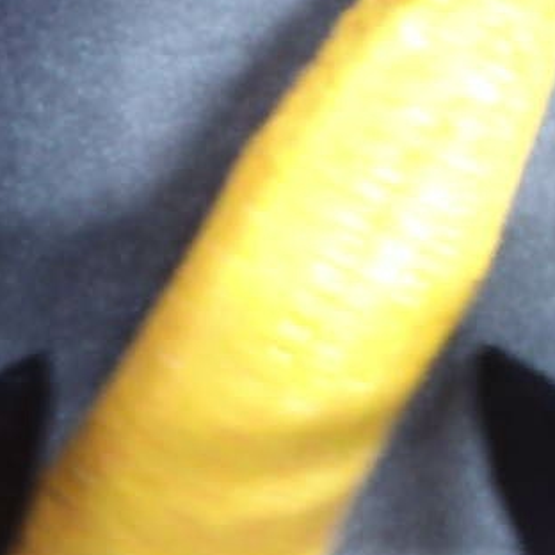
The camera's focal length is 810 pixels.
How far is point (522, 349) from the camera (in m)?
0.141
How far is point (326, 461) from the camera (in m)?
0.110
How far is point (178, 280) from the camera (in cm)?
11.6
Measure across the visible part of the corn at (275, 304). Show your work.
Physical size ≈ 3.8 cm
Opposite edges: (186, 255), (418, 384)
Size in pixels = √((418 - 186)² + (384 - 255)²) = 265 px
